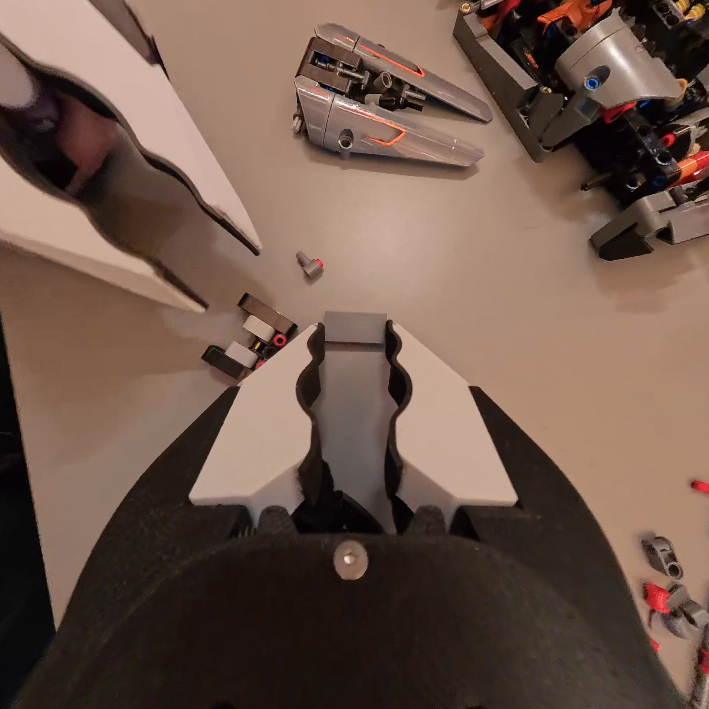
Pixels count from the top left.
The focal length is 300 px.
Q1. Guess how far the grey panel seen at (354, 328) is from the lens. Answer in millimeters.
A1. ~153 mm

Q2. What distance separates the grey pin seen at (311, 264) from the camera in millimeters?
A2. ~158 mm

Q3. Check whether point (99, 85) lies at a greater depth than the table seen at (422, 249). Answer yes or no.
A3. no

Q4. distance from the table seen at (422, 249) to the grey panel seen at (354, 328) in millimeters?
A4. ~59 mm

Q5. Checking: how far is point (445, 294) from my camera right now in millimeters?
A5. ~161 mm

